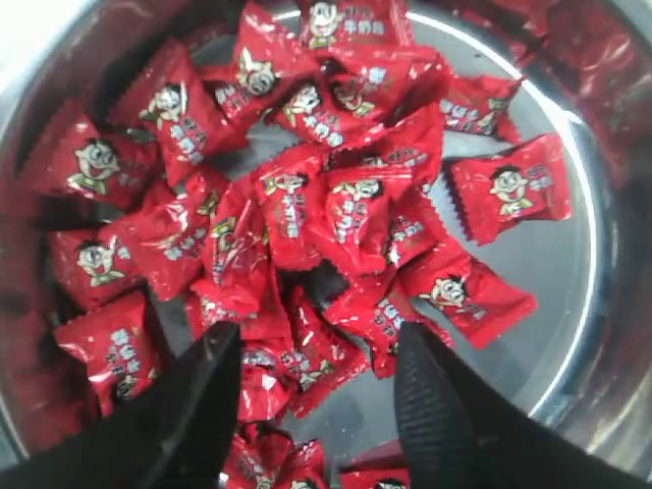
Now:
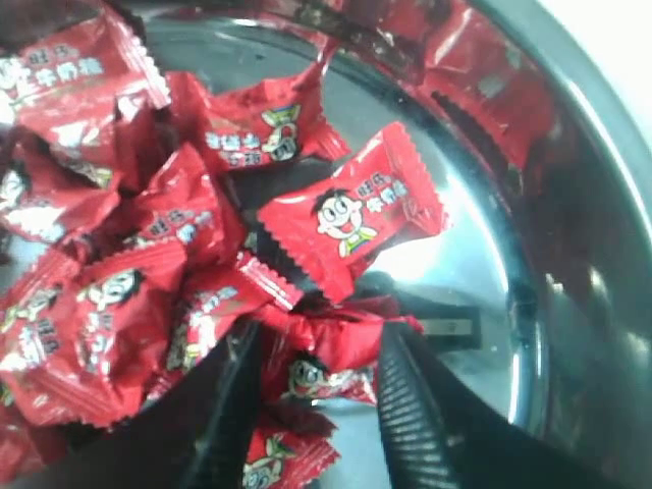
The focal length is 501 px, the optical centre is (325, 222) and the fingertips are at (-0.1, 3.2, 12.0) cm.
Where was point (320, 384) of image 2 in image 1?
[456, 303]
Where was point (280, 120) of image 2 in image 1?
[496, 107]
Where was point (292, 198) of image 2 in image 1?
[481, 162]
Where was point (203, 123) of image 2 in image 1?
[441, 92]
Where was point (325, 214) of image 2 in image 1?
[500, 181]
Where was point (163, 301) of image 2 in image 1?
[390, 206]
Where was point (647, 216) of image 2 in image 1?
out of view
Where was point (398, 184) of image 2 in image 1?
[549, 176]
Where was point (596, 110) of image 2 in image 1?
out of view
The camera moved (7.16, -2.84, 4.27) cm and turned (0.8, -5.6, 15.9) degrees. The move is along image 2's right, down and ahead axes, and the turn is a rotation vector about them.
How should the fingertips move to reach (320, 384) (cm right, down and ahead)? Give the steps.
In image 1: (456, 303)
Lens distortion: small
With the camera's turn undone = (456, 303) rotated by (-0.8, 5.6, -15.9) degrees = (529, 266)
Parallax in x = 529 - 320 = 209 px
Pixels from centre = 529 - 325 = 204 px
Depth = (focal length · move right - pixels from centre · move ahead) / parallax = (501 · 7.16 - 204 · 4.27) / 209 = (3587.16 - 871.08) / 209 = 2716.08 / 209 = 13.0 cm
Right of the camera = (x - centre x) · depth / focal length = (320 - 325) · 13.0 / 501 = -0.1 cm
Down from the camera = (y - centre y) · depth / focal length = (384 - 222) · 13.0 / 501 = 4.2 cm
Offset = (right, down, depth) - fingertips = (-0.1, 4.2, 13.0) - (-0.1, 3.2, 12.0) = (0.0, 1.0, 1.0) cm
Between the fingers? maybe
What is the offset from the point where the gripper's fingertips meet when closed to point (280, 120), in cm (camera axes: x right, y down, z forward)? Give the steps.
In image 1: (496, 107)
Lens distortion: small
With the camera's turn undone = (496, 107) rotated by (-0.8, 5.6, -15.9) degrees = (512, 60)
Parallax in x = 512 - 280 = 232 px
Pixels from centre = 512 - 325 = 187 px
Depth = (focal length · move right - pixels from centre · move ahead) / parallax = (501 · 7.16 - 187 · 4.27) / 232 = (3587.16 - 798.49) / 232 = 2788.67 / 232 = 12.0 cm
Right of the camera = (x - centre x) · depth / focal length = (280 - 325) · 12.0 / 501 = -1.1 cm
Down from the camera = (y - centre y) · depth / focal length = (120 - 222) · 12.0 / 501 = -2.4 cm
Offset = (right, down, depth) - fingertips = (-1.1, -2.4, 12.0) - (-0.1, 3.2, 12.0) = (-1.0, -5.6, 0.0) cm
Between the fingers? no
